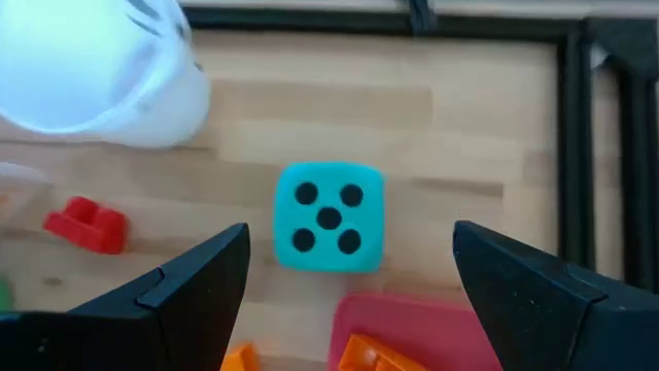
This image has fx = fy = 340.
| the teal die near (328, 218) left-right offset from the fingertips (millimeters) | 10 to the left |
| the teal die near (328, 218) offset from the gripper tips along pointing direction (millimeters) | 120 |
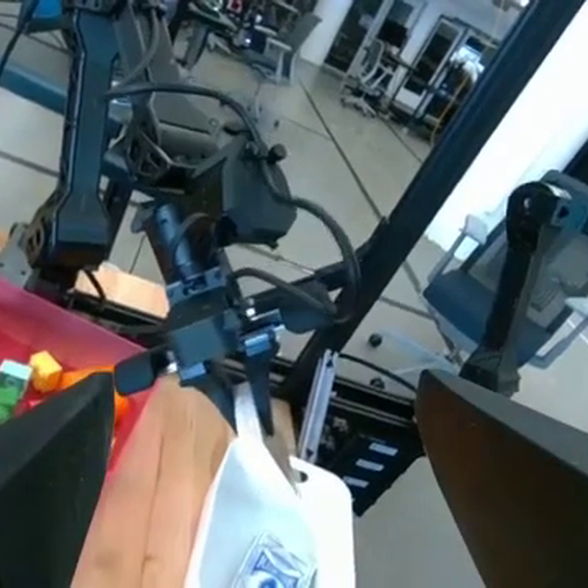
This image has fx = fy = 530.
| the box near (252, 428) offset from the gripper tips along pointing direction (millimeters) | 284 |
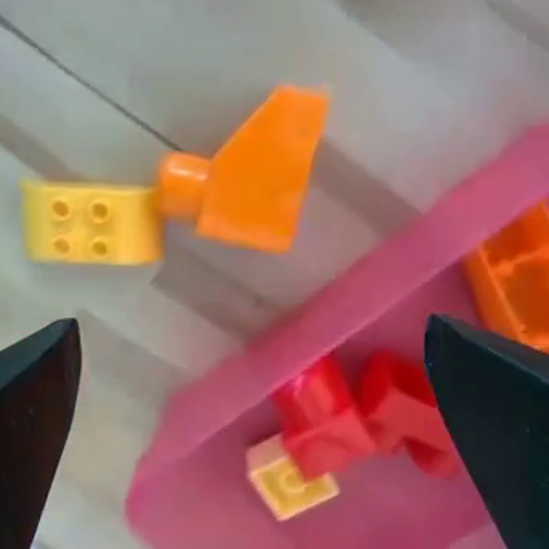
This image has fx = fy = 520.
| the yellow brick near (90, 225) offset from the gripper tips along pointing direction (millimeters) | 112 |
